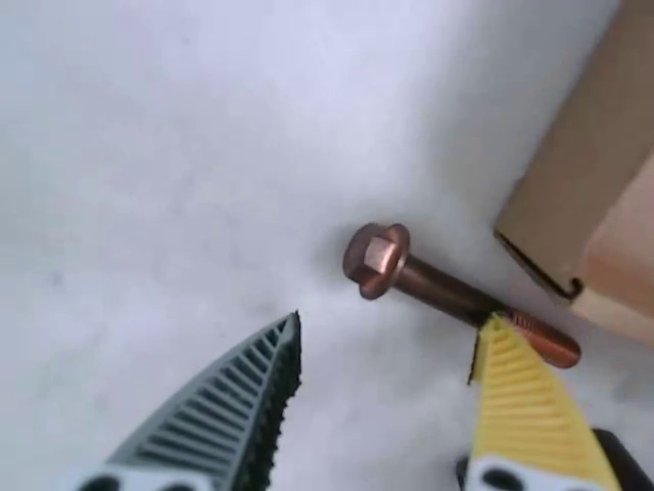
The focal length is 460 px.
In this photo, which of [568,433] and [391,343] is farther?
[391,343]

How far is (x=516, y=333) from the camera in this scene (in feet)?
0.38

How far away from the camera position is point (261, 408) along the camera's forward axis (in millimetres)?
93

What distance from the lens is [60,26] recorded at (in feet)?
0.37

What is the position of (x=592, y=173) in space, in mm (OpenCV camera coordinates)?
(62, -17, 108)

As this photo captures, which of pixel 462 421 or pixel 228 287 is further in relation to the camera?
pixel 462 421

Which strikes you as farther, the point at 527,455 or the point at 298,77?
the point at 298,77

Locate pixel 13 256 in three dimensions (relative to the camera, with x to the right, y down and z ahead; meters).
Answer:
(-0.090, 0.002, 0.132)

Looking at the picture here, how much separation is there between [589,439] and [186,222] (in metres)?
0.11

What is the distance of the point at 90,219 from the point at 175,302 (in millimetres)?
33

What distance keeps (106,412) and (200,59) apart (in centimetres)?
11.5

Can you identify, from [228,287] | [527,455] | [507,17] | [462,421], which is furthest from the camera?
[462,421]

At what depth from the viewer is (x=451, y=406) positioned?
0.513 ft

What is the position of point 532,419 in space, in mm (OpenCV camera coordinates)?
(39, 33, 89)

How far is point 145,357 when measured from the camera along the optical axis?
146 millimetres

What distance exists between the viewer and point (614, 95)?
109mm

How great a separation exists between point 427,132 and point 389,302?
0.169 ft

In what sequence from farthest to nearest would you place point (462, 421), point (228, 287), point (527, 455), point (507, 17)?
point (462, 421)
point (228, 287)
point (507, 17)
point (527, 455)

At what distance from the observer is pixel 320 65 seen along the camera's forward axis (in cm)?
11.8

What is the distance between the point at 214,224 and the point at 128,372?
0.06 m

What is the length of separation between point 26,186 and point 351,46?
0.311 ft

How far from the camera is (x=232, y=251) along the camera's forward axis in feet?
0.44

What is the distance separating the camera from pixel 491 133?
0.414ft
